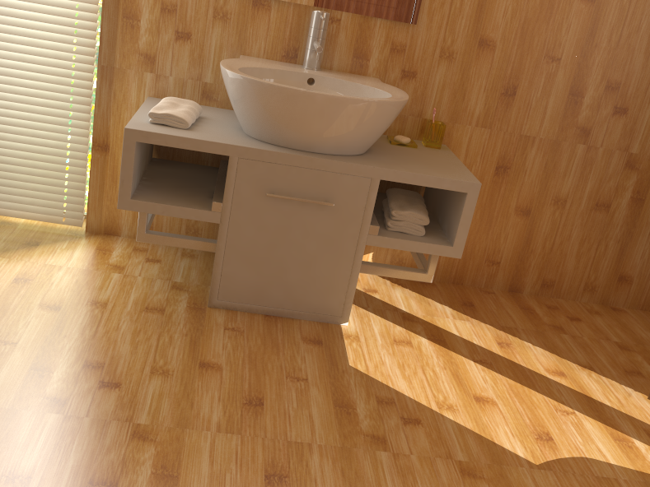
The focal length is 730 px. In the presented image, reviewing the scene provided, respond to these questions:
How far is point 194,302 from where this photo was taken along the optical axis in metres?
2.46

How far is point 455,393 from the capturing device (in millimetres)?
2240

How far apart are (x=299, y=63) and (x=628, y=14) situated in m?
1.21

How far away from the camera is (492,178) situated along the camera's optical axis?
2.89 m

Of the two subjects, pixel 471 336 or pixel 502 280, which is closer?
pixel 471 336

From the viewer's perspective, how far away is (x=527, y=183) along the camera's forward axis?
9.53 feet

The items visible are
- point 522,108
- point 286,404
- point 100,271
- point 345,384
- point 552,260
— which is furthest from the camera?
point 552,260

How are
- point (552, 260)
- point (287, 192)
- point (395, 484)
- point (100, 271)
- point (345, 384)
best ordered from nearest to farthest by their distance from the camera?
point (395, 484) → point (345, 384) → point (287, 192) → point (100, 271) → point (552, 260)

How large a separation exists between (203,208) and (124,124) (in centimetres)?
60

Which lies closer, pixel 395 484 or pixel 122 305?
pixel 395 484

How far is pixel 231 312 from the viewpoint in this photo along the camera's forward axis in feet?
8.04

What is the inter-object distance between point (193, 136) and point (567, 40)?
1436 mm

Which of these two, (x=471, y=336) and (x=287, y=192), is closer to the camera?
(x=287, y=192)

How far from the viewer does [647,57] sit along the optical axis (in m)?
2.75

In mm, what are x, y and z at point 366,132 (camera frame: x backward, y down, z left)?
(-2322, -352, -130)

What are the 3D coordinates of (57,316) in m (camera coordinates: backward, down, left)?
(-2.21, 0.22, 0.82)

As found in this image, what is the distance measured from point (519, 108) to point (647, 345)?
1030 mm

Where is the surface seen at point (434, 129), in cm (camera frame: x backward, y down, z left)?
(-269, -42, -40)

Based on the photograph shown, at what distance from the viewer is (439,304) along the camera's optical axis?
283cm

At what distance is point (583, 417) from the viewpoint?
7.40 ft

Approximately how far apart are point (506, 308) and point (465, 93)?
86 cm

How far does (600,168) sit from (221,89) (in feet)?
4.94

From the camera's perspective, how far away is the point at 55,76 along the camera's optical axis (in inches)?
103
